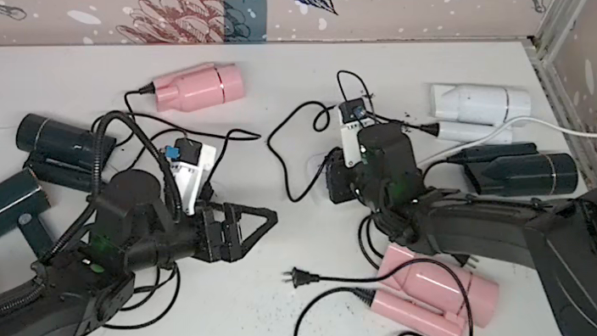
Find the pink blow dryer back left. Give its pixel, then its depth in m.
(192, 89), 1.088 m
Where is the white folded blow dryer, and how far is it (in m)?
(465, 112), 1.064 m
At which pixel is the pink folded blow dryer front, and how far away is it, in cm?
(434, 300), 86.2 cm
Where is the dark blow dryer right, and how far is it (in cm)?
(529, 171), 96.8 cm
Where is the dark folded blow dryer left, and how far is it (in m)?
(70, 156), 1.012 m
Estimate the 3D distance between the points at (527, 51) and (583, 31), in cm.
10.4
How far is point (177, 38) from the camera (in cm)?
126.9
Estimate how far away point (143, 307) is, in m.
0.90
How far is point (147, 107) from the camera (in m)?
1.13
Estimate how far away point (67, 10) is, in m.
1.22
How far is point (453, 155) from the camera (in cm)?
104.7
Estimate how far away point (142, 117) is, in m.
1.10
